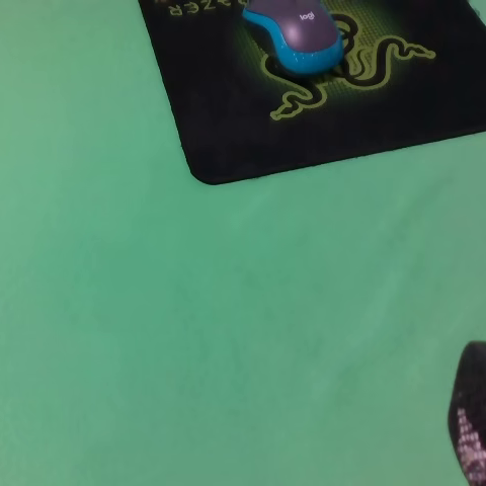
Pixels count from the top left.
Distance of the mouse at (298, 30) from the lens?
Answer:
Estimated at 479 millimeters.
In the gripper's frame, what is the left/right and up/down move toward the mouse at (298, 30)?
Answer:
Adjust 98 millimeters to the right and 41 millimeters up.
